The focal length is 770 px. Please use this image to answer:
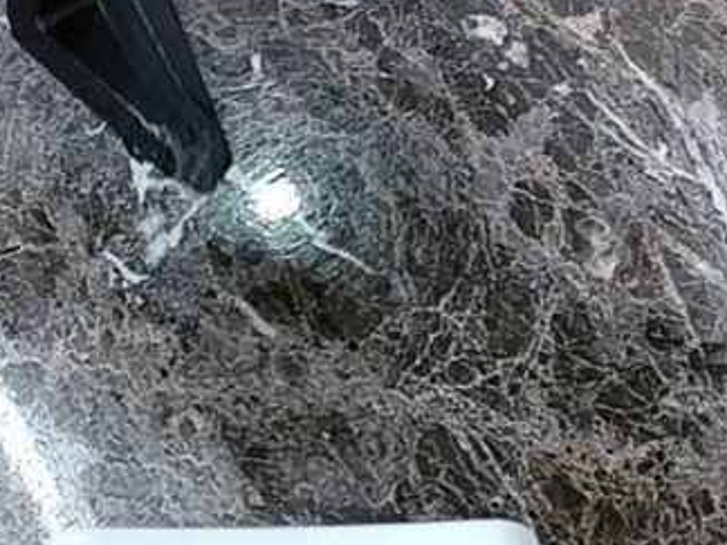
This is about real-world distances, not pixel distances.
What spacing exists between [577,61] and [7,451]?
9.21 inches

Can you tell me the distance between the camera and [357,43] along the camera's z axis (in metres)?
0.264

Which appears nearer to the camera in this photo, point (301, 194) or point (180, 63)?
point (180, 63)

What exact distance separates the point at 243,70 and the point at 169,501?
0.149 m

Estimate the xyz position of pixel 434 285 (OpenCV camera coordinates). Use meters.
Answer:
(0.022, 0.004, 0.235)

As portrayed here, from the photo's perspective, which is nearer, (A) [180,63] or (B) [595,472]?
(A) [180,63]

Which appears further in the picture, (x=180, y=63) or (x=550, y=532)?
(x=550, y=532)

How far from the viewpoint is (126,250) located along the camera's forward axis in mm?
247

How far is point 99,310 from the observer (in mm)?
241

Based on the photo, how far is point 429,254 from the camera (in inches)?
9.37

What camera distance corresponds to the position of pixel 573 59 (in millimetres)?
256

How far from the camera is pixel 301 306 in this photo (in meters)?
0.236

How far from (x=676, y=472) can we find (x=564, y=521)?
0.123 feet

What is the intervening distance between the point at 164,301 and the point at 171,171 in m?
0.097

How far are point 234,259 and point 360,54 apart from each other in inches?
3.34

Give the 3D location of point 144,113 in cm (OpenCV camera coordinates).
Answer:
(-4.3, -3.2, 14.7)

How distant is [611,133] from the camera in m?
0.246

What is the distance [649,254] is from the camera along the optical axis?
0.763 feet

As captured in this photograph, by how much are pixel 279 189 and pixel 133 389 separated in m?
0.080

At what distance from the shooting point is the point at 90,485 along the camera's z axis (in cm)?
22.3

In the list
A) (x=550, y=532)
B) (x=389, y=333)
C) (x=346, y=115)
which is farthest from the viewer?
(x=346, y=115)

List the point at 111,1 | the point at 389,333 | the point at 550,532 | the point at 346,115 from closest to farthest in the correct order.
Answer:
the point at 111,1 → the point at 550,532 → the point at 389,333 → the point at 346,115

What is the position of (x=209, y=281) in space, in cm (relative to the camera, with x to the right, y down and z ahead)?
(-4.9, 0.3, 24.1)
